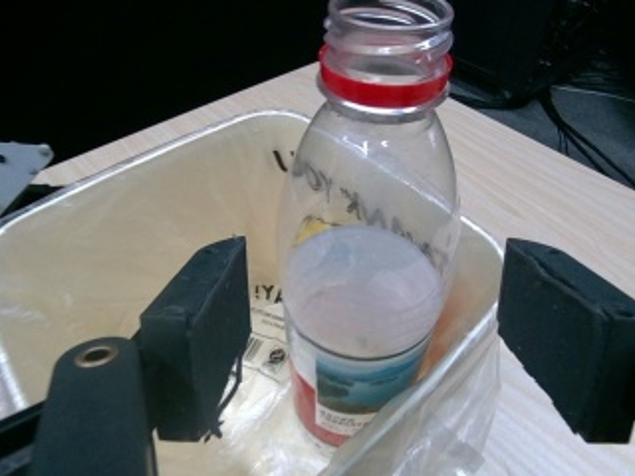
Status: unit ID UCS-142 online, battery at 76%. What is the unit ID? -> UCS-142
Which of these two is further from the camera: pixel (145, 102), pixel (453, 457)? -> pixel (145, 102)
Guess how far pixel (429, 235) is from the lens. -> 12.8 centimeters
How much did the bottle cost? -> I can't tell the bottle's price from the photo.
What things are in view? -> A clear plastic bottle, a plastic-lined bin, a light wooden table, dark gripper fingers and some black cables are in view.
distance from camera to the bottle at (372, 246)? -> 12.7 centimeters
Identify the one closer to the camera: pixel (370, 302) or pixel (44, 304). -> pixel (370, 302)
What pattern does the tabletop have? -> Light wood grain
